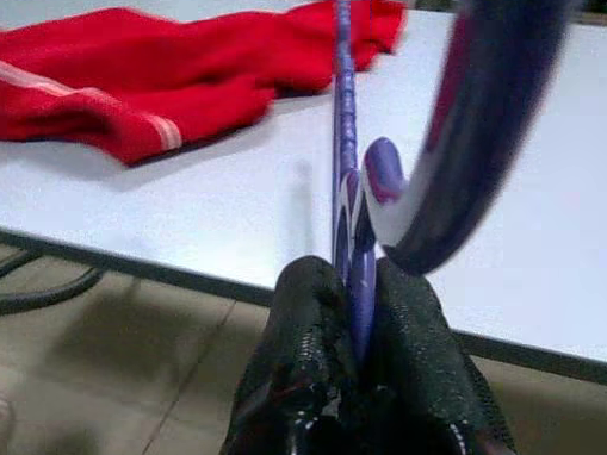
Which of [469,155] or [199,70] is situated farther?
[199,70]

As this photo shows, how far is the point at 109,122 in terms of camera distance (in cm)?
35.1

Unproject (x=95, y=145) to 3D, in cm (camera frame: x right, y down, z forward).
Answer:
(-15.8, -6.2, 37.3)

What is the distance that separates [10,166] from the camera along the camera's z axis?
35.9 centimetres

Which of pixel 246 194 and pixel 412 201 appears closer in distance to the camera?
pixel 412 201

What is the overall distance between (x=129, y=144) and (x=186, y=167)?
42 mm

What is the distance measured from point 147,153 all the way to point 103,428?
76.3cm

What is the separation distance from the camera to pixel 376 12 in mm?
639

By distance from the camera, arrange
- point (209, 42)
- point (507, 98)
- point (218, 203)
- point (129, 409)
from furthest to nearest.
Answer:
point (129, 409) → point (209, 42) → point (218, 203) → point (507, 98)

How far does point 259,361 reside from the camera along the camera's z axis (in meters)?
0.07

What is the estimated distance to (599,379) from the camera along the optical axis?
224 mm

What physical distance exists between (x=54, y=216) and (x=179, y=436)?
72.7 centimetres

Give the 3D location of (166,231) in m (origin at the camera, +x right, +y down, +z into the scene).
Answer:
(-0.083, 0.003, 0.297)

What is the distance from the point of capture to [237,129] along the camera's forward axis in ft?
1.33

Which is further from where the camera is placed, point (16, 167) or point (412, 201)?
point (16, 167)

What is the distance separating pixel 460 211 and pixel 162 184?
12.01 inches

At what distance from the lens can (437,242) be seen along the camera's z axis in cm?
6.1

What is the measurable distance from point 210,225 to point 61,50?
0.717ft

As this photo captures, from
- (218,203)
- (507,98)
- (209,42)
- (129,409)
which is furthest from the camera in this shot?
(129,409)

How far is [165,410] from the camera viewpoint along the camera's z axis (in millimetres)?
949

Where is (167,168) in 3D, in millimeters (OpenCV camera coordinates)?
(-98, -42, 354)

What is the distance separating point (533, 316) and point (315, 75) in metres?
0.30

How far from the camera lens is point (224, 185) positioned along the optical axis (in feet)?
1.11
